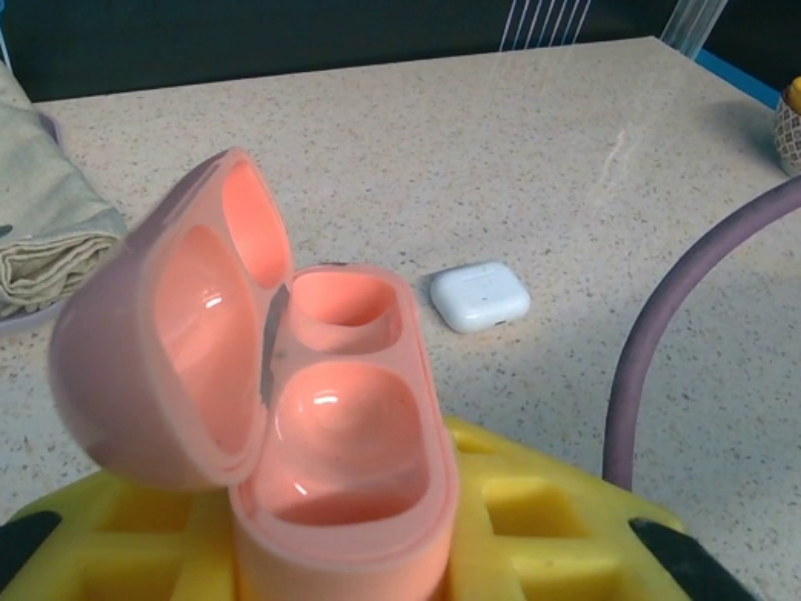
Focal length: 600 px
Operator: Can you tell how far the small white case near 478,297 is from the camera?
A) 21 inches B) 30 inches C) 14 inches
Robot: C
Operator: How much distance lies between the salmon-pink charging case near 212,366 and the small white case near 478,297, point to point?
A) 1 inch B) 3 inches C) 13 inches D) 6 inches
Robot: C
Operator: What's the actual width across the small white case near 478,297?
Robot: 2 inches
